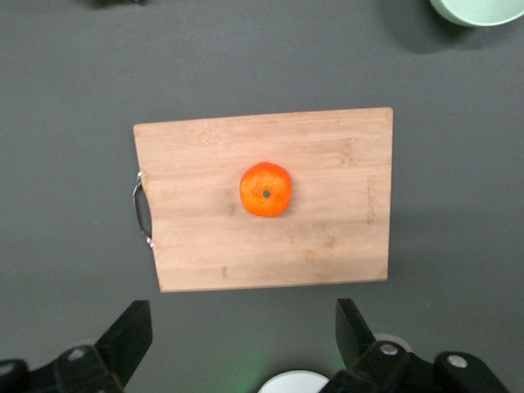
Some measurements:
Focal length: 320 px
Question: Shift the hand to face the orange: how much over and up or down? I need it in cm. Just the number. Use signs: + is right and down.
Answer: [1.2, -6.5]

Question: Along the line the hand is pointing, how far ahead of the fingertips does the bowl at (464, 12) lie? I need it in cm. Just the number.
Answer: 22.3

Question: From the jaws, how far left or right is the bowl at (464, 12)? I need it in cm. Just the number. Count right as positive.
Answer: 24.1

Question: Along the approach direction, how far is the orange past the fingertips? I need it in cm. Just the number.
Answer: 20.9

